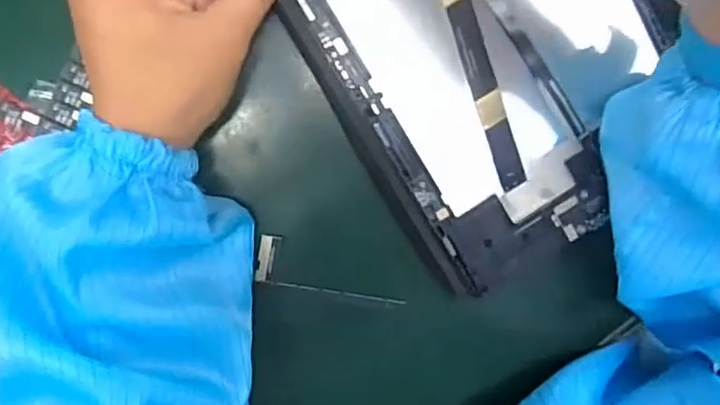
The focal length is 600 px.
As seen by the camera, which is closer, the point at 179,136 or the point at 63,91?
the point at 179,136

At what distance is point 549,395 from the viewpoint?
0.284 metres

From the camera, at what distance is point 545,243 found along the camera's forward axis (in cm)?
36.2

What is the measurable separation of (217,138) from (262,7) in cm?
7.5

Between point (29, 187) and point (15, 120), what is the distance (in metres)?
0.065

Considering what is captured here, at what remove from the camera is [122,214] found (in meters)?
0.235

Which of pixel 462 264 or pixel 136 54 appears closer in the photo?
pixel 136 54

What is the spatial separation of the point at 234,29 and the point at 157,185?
0.235ft

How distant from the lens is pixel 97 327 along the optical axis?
247mm

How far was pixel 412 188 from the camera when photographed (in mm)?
295

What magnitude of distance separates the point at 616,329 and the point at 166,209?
263 mm

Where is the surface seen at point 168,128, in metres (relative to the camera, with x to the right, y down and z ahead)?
(-0.080, -0.031, 0.253)

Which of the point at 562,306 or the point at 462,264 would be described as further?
the point at 562,306

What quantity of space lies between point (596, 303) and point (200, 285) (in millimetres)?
230

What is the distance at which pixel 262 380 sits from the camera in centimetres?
32.9

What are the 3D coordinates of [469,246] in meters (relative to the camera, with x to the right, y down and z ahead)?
(0.056, 0.022, 0.303)

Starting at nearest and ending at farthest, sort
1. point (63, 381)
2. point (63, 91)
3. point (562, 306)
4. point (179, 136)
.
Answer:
point (63, 381)
point (179, 136)
point (63, 91)
point (562, 306)

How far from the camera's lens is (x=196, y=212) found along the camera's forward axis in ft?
0.820

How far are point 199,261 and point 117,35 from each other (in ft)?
0.342

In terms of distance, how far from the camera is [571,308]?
36.0 cm

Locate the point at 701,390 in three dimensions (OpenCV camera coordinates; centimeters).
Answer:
(15.9, 8.8, 27.5)

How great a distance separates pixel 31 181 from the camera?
0.796 feet

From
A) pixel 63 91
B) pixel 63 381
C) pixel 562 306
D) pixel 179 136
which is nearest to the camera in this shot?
pixel 63 381
